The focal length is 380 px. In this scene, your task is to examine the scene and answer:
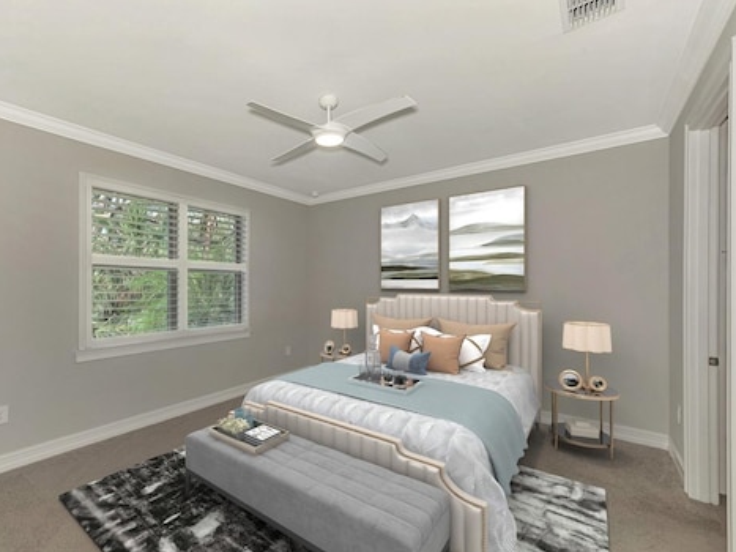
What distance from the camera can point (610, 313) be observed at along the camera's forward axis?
363 cm

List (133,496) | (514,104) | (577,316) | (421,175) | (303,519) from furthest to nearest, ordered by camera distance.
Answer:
1. (421,175)
2. (577,316)
3. (514,104)
4. (133,496)
5. (303,519)

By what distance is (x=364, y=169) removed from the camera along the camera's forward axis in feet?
13.8

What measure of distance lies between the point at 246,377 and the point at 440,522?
3.25 m

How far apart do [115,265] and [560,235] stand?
13.4 feet

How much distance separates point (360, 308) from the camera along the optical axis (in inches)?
194

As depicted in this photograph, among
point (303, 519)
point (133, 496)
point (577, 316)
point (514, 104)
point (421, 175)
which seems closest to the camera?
point (303, 519)

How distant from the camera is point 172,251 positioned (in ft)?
12.0

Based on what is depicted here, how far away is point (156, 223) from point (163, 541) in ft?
8.99

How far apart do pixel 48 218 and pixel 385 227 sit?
3.38 m

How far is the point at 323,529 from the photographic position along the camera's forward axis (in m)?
1.66

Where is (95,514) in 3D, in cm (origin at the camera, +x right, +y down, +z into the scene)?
(-159, 139, 199)

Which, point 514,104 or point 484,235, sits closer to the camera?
point 514,104

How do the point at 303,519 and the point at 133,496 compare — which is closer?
the point at 303,519

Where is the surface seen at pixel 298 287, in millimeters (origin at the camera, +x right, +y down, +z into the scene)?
(-1023, 169, 5239)

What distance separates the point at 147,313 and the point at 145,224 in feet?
2.81

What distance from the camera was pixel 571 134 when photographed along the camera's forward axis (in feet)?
11.5

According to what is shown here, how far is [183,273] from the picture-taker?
373cm

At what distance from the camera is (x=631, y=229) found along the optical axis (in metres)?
3.56

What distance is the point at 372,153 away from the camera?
2749 millimetres

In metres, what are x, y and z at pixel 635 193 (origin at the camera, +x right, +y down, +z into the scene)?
(2.20, -0.69, 3.54)

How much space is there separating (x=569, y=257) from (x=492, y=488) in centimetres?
253

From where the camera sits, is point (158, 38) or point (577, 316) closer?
point (158, 38)
